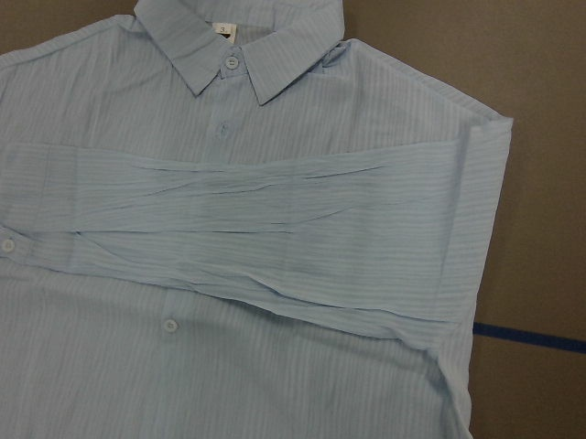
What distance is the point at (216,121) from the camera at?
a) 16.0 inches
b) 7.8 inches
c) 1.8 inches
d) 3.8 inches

a) 16.0 inches

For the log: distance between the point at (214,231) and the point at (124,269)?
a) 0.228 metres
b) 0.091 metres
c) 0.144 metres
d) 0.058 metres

b) 0.091 metres

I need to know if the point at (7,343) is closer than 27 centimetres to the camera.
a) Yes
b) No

b) No

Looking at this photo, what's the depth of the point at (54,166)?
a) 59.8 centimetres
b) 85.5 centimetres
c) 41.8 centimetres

c) 41.8 centimetres

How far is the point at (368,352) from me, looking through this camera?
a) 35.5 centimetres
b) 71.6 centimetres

a) 35.5 centimetres

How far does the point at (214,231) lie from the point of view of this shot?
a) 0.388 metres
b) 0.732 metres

a) 0.388 metres

